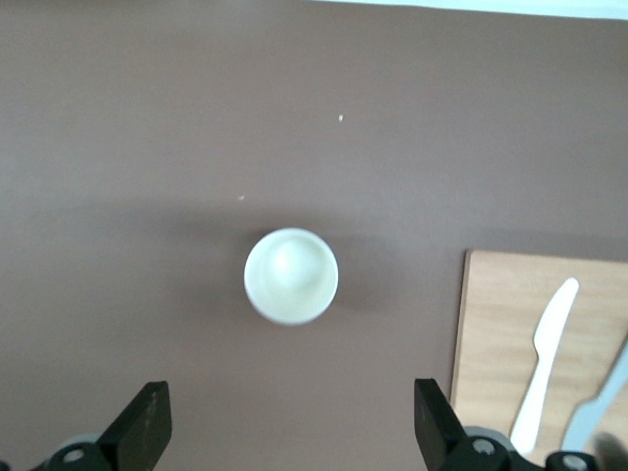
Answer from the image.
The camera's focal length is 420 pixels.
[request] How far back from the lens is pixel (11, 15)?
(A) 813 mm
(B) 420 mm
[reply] B
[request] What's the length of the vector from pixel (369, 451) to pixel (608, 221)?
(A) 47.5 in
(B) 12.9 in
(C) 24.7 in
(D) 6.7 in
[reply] B
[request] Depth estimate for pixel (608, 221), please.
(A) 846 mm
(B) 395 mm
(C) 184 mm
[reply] B
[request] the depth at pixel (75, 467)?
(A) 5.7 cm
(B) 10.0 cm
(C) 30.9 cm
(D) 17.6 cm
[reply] B
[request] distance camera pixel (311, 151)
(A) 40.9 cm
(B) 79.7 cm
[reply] A
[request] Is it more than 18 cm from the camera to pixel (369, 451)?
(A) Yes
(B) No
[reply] A
